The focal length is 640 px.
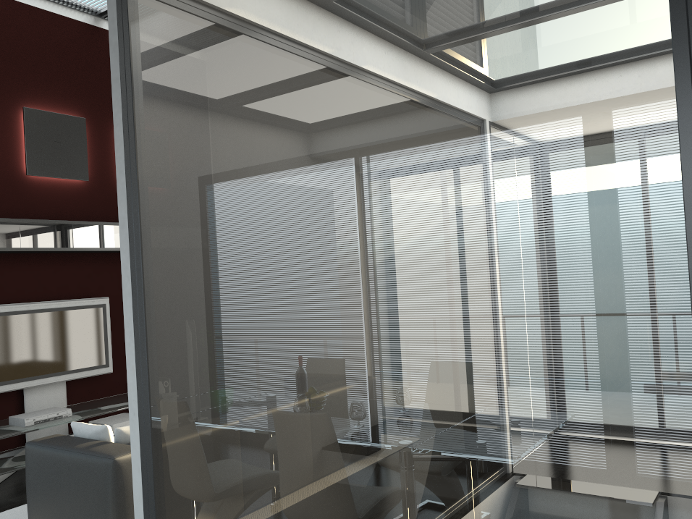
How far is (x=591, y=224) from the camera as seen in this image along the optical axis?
1335 millimetres

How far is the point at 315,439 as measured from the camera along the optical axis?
175 centimetres

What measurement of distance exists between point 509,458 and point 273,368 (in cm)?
71

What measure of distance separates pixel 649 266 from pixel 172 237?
4.64 feet

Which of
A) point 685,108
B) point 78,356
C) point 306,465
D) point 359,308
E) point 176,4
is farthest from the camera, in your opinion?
point 78,356

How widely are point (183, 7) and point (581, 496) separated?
1776mm

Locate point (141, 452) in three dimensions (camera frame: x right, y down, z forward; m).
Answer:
(-0.69, 0.66, 2.17)

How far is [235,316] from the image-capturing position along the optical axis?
6.30ft

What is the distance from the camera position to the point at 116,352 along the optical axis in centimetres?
706

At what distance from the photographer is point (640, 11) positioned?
1.28 metres

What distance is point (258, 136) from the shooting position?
6.09ft

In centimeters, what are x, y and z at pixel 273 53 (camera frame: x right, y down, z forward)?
(-20, -58, 182)

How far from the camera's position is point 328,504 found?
1732 millimetres

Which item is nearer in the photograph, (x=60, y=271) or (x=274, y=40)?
(x=274, y=40)

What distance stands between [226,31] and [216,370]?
102 centimetres

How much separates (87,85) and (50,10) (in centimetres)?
81

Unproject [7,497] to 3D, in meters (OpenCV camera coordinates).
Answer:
(-2.64, 1.86, 5.00)

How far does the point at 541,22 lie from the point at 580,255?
51 centimetres

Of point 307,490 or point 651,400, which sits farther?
point 307,490

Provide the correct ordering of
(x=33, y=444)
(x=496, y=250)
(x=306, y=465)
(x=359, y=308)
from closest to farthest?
(x=496, y=250), (x=359, y=308), (x=306, y=465), (x=33, y=444)

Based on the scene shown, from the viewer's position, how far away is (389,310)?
1614mm

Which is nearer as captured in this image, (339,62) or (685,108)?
(685,108)

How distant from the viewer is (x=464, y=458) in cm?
150
